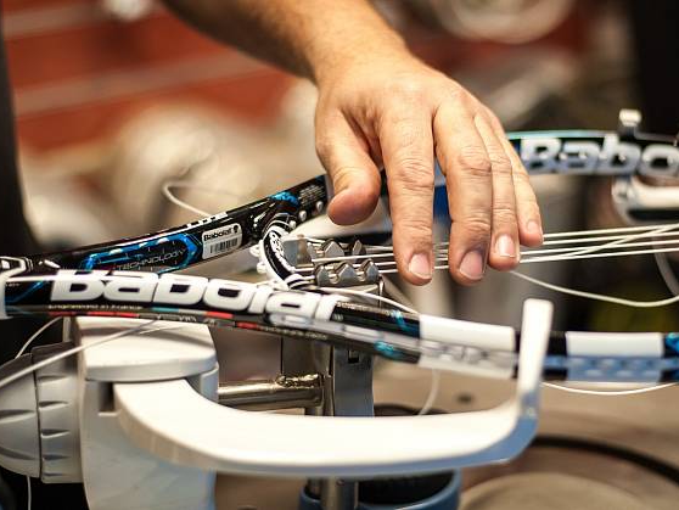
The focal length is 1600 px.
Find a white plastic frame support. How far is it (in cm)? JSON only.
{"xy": [336, 438], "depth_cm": 74.6}
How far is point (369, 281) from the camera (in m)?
0.853
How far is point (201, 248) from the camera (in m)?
0.875
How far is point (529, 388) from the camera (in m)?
0.743
